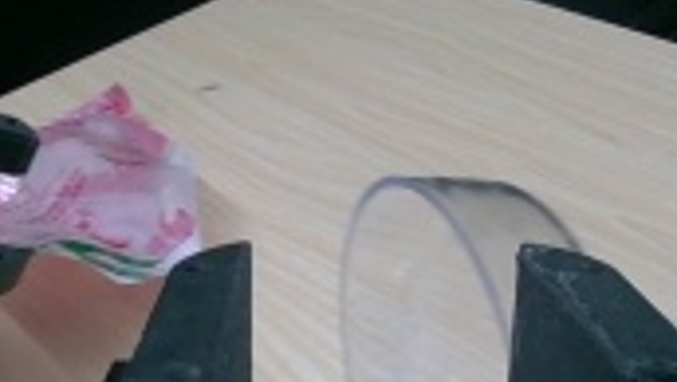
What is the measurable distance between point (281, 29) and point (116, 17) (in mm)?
771

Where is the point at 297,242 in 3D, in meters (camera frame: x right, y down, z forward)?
(-0.021, 0.026, 0.420)

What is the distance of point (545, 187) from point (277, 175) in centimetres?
14.1

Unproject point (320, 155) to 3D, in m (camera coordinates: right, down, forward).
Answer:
(-0.010, -0.019, 0.480)

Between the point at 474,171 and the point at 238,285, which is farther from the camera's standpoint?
the point at 474,171

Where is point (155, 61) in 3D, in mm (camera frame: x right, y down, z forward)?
(-127, -89, 598)

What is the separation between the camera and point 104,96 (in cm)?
51.7

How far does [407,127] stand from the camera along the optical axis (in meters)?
0.494

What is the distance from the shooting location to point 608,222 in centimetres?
41.1

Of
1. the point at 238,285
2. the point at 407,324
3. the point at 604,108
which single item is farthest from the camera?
the point at 604,108

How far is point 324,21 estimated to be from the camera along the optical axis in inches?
24.31

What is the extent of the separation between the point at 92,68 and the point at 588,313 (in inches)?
21.94

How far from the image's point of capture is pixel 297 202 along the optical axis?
44.6 cm

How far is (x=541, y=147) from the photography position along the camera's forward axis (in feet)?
1.529

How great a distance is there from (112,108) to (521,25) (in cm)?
27.2

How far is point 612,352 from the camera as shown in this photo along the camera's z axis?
0.078 meters

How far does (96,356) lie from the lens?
37.0 centimetres

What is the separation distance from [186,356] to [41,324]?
34.1 centimetres

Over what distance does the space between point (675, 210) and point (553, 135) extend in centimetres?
8.5

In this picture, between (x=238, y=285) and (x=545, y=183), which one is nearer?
(x=238, y=285)

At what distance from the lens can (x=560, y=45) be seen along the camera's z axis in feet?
1.821

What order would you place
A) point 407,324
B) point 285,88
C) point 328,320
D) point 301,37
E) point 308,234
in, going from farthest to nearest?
point 301,37 → point 285,88 → point 308,234 → point 328,320 → point 407,324

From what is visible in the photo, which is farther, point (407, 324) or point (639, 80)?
point (639, 80)
